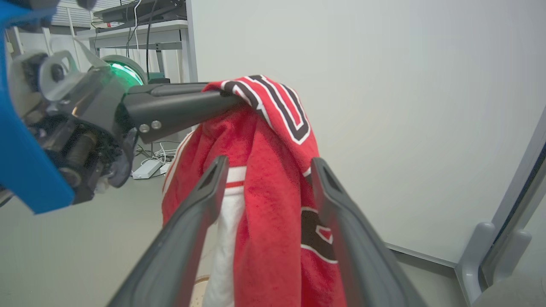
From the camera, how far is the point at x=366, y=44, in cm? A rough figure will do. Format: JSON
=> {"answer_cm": 51}
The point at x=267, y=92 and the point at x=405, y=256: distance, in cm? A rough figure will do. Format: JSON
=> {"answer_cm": 85}
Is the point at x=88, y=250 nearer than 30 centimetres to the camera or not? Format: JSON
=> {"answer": false}
